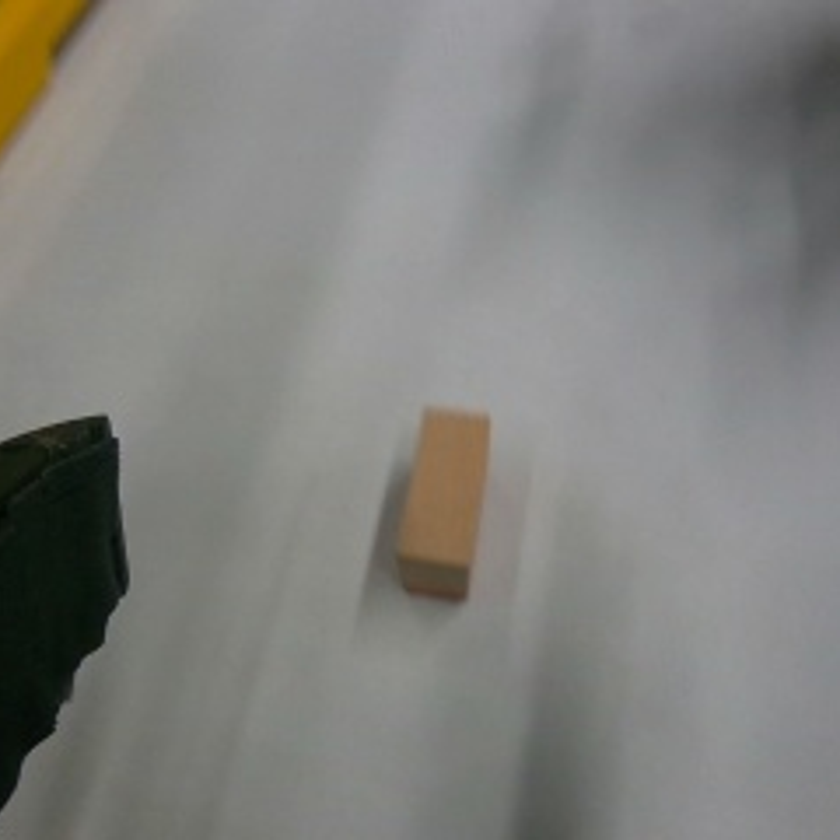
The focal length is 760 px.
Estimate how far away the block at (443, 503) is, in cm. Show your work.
True span ≈ 1.5 cm
Opposite edges: (409, 498), (482, 509)
Span in the image = √((482 − 409)² + (509 − 498)²) = 74 px
Distance from the camera = focal length × true span ÷ span in the image = 760 × 1.5 ÷ 74 = 15.4 cm
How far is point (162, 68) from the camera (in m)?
0.276
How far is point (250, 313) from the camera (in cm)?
21.5
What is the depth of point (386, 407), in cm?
19.8
